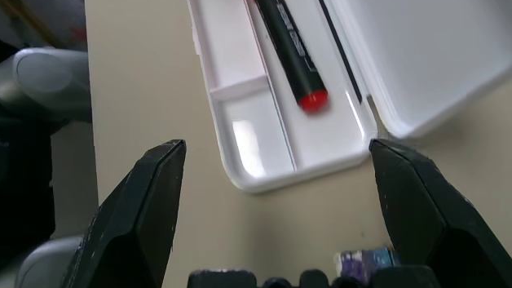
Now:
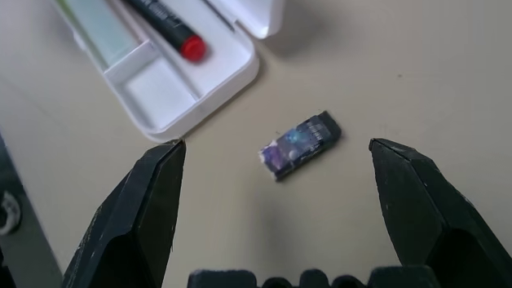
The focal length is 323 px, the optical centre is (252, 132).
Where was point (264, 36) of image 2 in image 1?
[400, 135]
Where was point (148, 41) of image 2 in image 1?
[266, 73]
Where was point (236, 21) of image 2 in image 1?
[369, 96]
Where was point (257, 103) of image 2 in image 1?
[354, 192]
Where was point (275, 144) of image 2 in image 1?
[359, 257]
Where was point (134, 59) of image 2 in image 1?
[244, 83]
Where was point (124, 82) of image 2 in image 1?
[224, 102]
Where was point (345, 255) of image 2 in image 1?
out of view
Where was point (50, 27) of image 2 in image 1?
[170, 4]
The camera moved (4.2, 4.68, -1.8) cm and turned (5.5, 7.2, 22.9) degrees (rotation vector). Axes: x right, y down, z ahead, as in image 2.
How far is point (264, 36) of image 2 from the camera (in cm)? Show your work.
In image 1: (400, 135)
Lens distortion: small
Without the rotation = (400, 135) rotated by (-5.5, -7.2, -22.9) degrees = (350, 117)
Disparity in x = 350 - 264 = 86 px
Pixels from centre = 350 - 252 = 98 px
Depth = (focal length * move right - pixels from centre * move ahead) / disparity = (323 * 4.2 - 98 * (-1.8)) / 86 = (1356.6 - (-176.4)) / 86 = 1533 / 86 = 17.8 cm
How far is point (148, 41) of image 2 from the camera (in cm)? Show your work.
In image 1: (266, 73)
Lens distortion: small
Without the rotation = (266, 73) rotated by (-5.5, -7.2, -22.9) degrees = (209, 111)
Disparity in y = 111 - 41 = 70 px
Pixels from centre = 111 - 132 = -21 px
Depth = (focal length * move down - pixels from centre * move ahead) / disparity = (323 * 4.68 - (-21) * (-1.8)) / 70 = (1511.64 - 37.8) / 70 = 1473.84 / 70 = 21.1 cm
